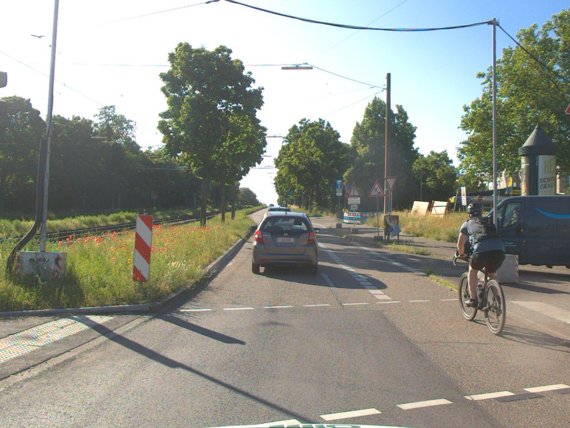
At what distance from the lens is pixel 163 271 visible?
10.9m

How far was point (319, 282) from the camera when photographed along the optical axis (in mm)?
13073

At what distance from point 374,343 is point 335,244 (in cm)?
2026

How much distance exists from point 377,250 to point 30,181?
6092cm

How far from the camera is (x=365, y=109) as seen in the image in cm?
6668

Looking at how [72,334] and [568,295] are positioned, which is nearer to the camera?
[72,334]

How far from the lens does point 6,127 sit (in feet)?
185

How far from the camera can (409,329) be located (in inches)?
316

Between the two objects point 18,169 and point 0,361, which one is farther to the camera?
point 18,169

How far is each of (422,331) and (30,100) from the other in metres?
61.7

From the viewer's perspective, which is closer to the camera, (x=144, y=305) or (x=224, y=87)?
(x=144, y=305)

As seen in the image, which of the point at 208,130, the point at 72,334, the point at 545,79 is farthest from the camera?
the point at 545,79

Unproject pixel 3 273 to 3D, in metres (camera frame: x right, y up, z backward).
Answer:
(-4.73, -0.94, -9.66)

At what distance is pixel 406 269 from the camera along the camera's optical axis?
54.0 ft

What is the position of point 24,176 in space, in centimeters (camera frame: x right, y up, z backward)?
(-2653, 362, -5847)

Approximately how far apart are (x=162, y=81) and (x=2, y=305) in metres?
21.3

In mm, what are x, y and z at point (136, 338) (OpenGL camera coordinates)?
(-1815, -1448, -7018)

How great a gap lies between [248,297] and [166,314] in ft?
7.11

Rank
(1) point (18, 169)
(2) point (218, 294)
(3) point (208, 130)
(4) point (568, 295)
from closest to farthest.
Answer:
1. (2) point (218, 294)
2. (4) point (568, 295)
3. (3) point (208, 130)
4. (1) point (18, 169)

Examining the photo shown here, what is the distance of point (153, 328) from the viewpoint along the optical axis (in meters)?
7.66

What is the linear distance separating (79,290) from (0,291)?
1.12 metres

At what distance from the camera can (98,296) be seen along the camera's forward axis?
8.90 m

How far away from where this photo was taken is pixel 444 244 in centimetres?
2643
